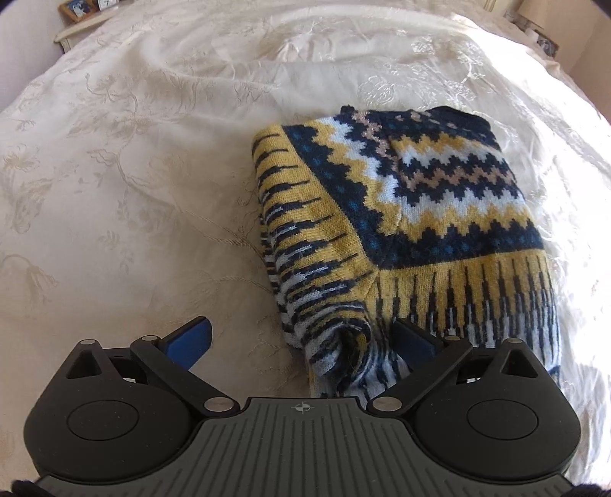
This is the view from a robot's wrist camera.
(1) I'd like to know which is nearer the camera: the bed near (133, 172) or the point at (168, 82).
Solution: The bed near (133, 172).
(2) The point at (362, 413) — depth? Report lengths in inches. Round it.
Solution: 2in.
(3) hey which is further back, the point at (517, 175) or the point at (227, 151)
Solution: The point at (517, 175).
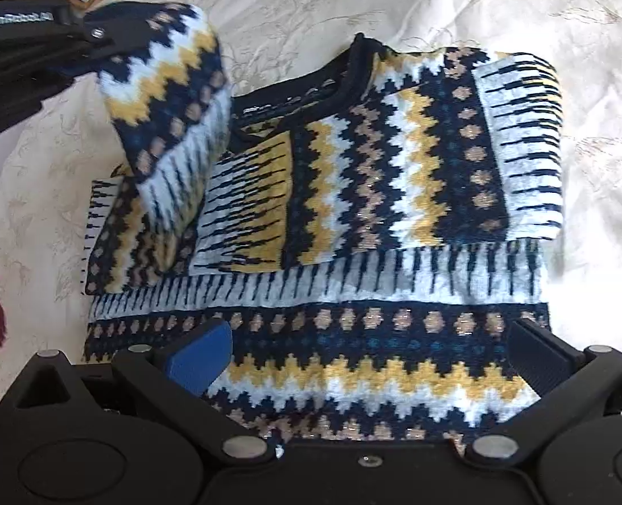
(4) I'd like to know which is nearer the camera: the sweater near (367, 194) or the point at (206, 291).
Solution: The sweater near (367, 194).
(5) The point at (432, 62) — depth? Report lengths in inches. Round it.
Solution: 11in.
(6) hey which is further back, the point at (416, 229) or the point at (217, 193)
Solution: The point at (217, 193).
